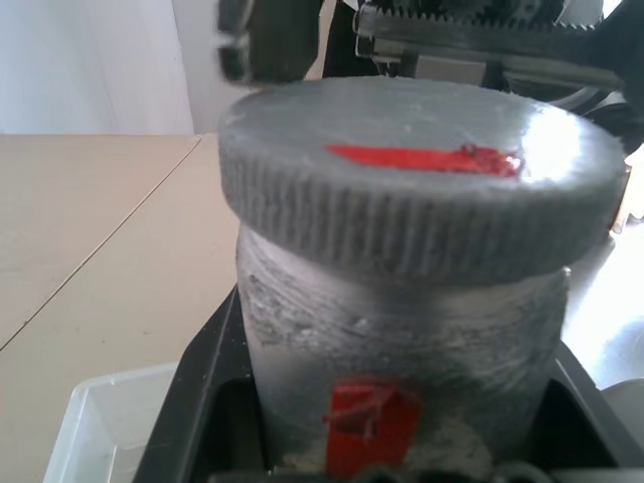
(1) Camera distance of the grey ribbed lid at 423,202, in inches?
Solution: That's 1.9 in.
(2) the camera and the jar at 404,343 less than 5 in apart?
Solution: yes
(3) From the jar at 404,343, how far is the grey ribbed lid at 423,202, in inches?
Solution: About 0.8 in apart.
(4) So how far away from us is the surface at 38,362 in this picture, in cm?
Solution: Depth: 26.5 cm.
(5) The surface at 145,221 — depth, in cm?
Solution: Roughly 43.1 cm from the viewpoint.
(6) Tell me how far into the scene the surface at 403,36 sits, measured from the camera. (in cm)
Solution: About 8.8 cm from the camera.
